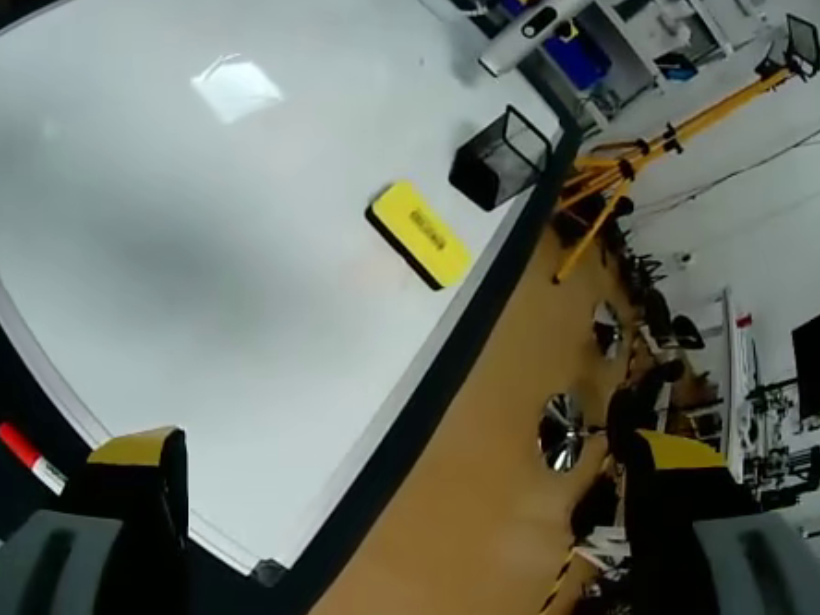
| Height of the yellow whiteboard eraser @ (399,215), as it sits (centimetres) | 2.8 |
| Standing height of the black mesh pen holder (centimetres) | 9.7 |
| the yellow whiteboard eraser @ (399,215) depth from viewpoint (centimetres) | 36.3 |
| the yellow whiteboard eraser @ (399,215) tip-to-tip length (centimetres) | 11.1 |
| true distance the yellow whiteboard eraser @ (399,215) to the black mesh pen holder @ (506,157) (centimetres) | 14.4 |
